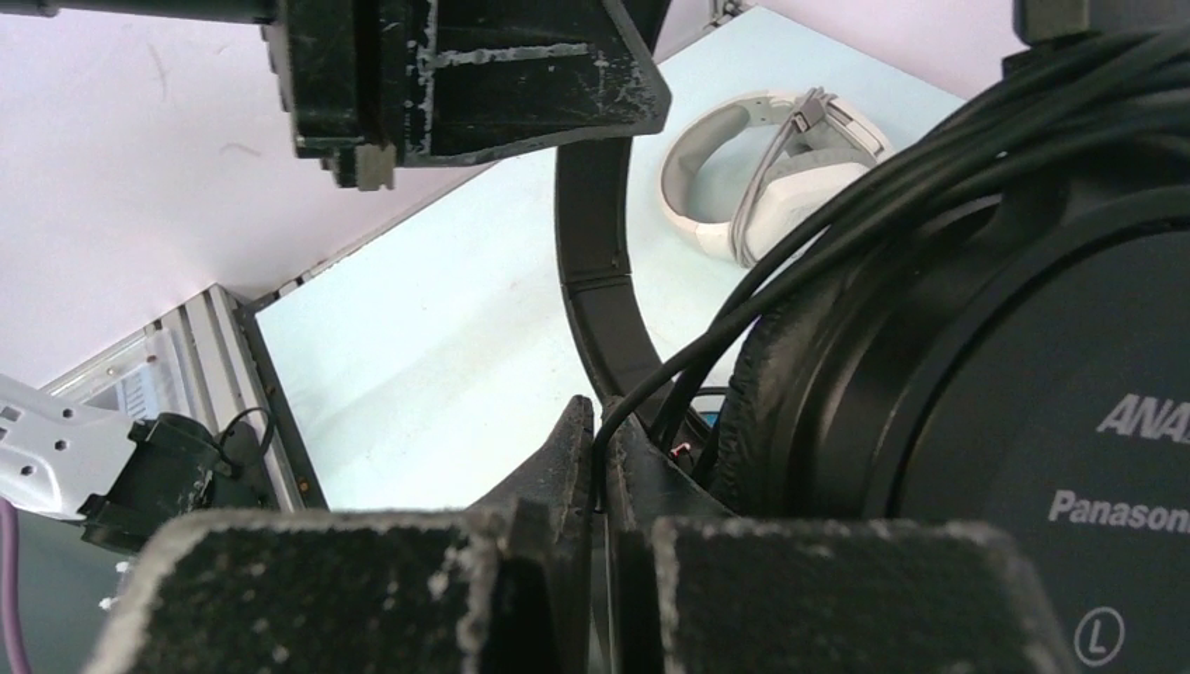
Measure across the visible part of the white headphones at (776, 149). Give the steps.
Physical size ≈ 16.6 cm
Edges: (678, 229), (839, 100)
Apparent size = sqrt((839 - 678)^2 + (229 - 100)^2) = 206 px
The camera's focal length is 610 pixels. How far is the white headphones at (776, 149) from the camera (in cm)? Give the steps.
Distance = focal length * physical size / apparent size = 610 * 16.6 / 206 = 49.2 cm
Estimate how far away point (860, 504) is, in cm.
10.0
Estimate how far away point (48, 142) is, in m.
0.515
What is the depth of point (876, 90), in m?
0.626
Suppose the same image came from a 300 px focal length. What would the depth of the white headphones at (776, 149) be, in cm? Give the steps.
Distance = focal length * physical size / apparent size = 300 * 16.6 / 206 = 24.2 cm
